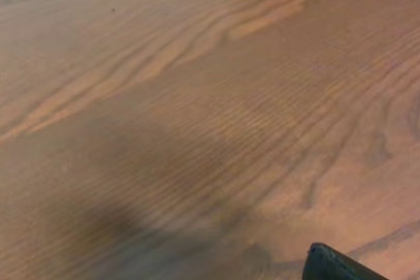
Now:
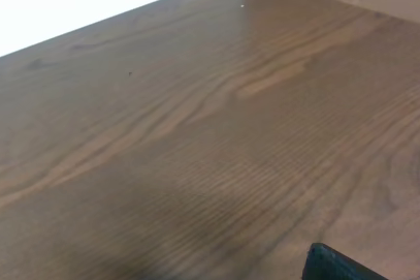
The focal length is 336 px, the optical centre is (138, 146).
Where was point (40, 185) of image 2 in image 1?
[16, 132]
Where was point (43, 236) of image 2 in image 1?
[20, 186]
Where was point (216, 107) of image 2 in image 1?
[206, 49]
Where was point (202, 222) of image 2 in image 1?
[190, 171]
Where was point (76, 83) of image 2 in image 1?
[54, 20]
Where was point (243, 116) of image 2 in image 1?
[235, 58]
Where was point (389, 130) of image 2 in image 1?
[389, 75]
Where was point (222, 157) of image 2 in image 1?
[212, 102]
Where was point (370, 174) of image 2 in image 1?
[367, 120]
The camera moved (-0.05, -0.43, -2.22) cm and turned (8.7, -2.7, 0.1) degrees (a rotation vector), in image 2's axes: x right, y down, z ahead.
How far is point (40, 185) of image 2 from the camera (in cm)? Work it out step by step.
Match in image 1: (16, 132)
Lens distortion: small
Corrected for the turn = (16, 132) rotated by (-8.7, 2.7, -0.1) degrees = (33, 183)
Shift in x = 33 - 40 = -7 px, too small to triangulate
Depth by eye ~ 32.7 cm
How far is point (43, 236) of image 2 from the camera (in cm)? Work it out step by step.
Match in image 1: (20, 186)
Lens distortion: small
Corrected for the turn = (20, 186) rotated by (-8.7, 2.7, -0.1) degrees = (34, 238)
Shift in x = 34 - 43 = -9 px, too small to triangulate
Depth by eye ~ 28.2 cm
